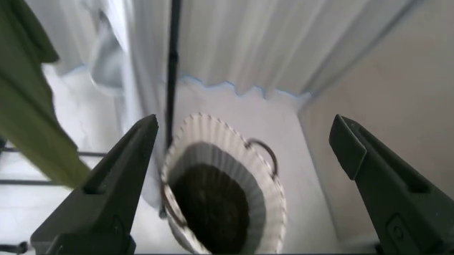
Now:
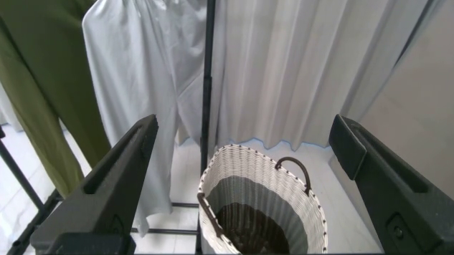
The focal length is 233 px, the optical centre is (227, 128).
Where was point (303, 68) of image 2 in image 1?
[291, 11]
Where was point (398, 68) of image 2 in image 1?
[393, 32]
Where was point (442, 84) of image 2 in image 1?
[431, 67]
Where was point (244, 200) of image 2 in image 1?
[210, 161]
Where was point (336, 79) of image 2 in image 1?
[325, 27]
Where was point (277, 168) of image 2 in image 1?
[246, 146]
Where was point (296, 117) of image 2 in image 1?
[274, 65]
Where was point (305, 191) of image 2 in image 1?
[271, 175]
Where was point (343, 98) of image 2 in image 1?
[326, 48]
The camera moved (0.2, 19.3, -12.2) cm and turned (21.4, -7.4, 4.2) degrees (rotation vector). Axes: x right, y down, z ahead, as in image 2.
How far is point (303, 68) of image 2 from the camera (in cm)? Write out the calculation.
Same point in image 1: (291, 11)
Lens distortion: small
Without the rotation = (291, 11) rotated by (-21.4, 7.4, -4.2) degrees = (311, 99)
Shift in y = 99 − 68 = 31 px
Pixels from centre = 99 − 128 = -29 px
Depth = (focal length × move down − pixels from centre × move ahead) / shift = (233 × 19.3 − (-29) × (-12.2)) / 31 = (4496.9 − 353.8) / 31 = 4143.1 / 31 = 133.6 cm
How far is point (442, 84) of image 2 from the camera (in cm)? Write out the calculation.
Same point in image 1: (431, 67)
Lens distortion: too large to triangulate
Depth by eye ≈ 89.7 cm
